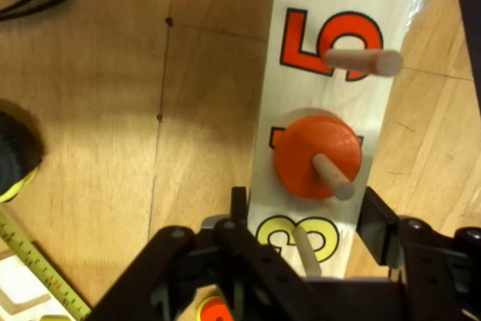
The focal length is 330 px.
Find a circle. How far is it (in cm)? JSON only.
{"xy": [299, 156], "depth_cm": 14.0}
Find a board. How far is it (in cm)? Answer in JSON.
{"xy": [299, 96], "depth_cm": 13.8}
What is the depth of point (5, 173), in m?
0.212
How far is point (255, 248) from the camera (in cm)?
10.0
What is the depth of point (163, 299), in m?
0.092
